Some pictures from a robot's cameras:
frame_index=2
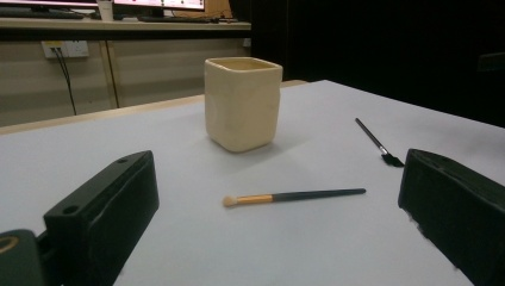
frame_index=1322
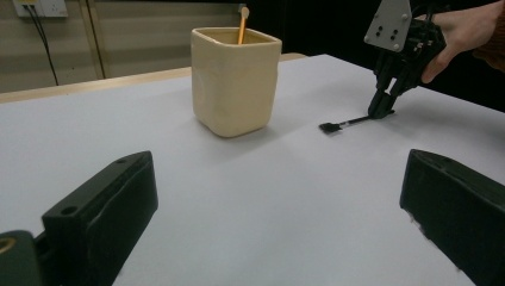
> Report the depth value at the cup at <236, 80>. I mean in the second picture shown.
About 263 mm.
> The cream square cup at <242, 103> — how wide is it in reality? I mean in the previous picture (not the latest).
About 98 mm, judging by the image.
